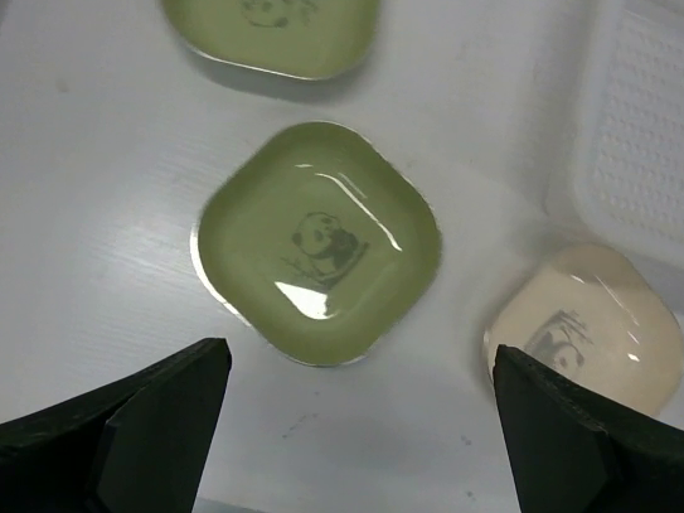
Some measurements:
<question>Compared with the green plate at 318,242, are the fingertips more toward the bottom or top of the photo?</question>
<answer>Bottom</answer>
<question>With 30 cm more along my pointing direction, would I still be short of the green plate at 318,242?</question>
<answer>No</answer>
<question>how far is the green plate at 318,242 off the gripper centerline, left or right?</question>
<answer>3.8 cm left</answer>
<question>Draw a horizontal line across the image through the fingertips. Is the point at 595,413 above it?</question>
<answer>No</answer>
